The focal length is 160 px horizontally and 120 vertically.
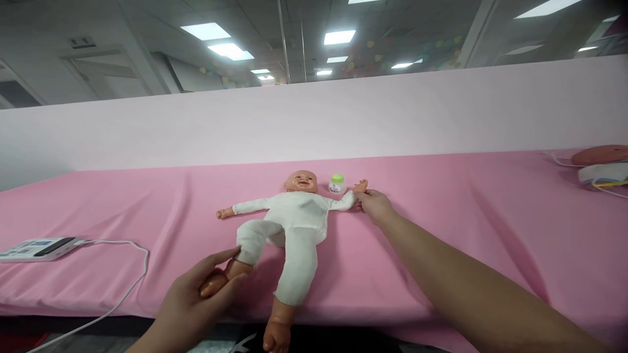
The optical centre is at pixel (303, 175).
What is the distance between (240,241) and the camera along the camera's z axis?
28.2 cm

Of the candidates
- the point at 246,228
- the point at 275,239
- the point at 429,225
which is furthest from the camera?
the point at 429,225

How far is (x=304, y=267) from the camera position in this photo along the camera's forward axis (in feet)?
0.841

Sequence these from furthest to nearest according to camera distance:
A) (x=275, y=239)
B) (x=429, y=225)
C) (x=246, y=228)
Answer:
(x=429, y=225) > (x=275, y=239) > (x=246, y=228)

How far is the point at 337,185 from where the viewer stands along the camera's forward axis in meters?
0.523

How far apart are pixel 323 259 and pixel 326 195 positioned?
280mm

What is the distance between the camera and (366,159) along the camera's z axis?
0.820 meters

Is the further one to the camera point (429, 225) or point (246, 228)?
point (429, 225)

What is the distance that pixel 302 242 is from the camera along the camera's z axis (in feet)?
0.963

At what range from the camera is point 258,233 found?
11.44 inches

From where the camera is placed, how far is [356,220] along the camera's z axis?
0.421 m

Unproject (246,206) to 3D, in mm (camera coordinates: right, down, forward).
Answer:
(-175, 126, 480)

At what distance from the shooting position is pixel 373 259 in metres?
0.317

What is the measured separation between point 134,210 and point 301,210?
0.626 meters

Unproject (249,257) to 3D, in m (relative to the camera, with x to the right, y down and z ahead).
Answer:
(-0.091, 0.185, 0.266)

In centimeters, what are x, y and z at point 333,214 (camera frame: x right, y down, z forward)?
(8.6, 14.9, 45.0)

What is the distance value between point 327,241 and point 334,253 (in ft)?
0.121

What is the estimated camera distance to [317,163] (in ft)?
2.818

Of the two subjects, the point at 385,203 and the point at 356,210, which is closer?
the point at 385,203

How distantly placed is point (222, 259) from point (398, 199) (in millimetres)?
514

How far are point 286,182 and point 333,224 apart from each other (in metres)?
0.219

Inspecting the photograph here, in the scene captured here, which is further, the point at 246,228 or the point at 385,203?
the point at 385,203

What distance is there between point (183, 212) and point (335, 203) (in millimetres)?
502
